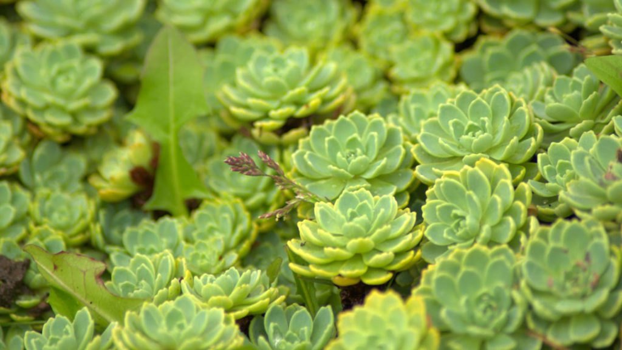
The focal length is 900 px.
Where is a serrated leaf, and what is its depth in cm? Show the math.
Location: (170, 114)
Opposite edges: (169, 26), (174, 215)
Size in the image = √((174 - 169)² + (215 - 26)²) = 189 px
Physical size ≈ 10.6 cm
Distance from the camera = focal length × physical size / size in the image = 900 × 10.6 / 189 = 50.5 cm
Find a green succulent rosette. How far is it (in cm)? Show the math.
Location: (357, 240)
Opposite edges: (291, 250), (420, 229)
Size in the image = √((420 - 291)² + (250 - 229)²) = 131 px
Physical size ≈ 6.0 cm
Distance from the camera = focal length × physical size / size in the image = 900 × 6.0 / 131 = 41.2 cm
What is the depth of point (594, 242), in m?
0.368
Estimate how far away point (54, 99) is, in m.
0.515
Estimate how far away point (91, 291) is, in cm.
43.0
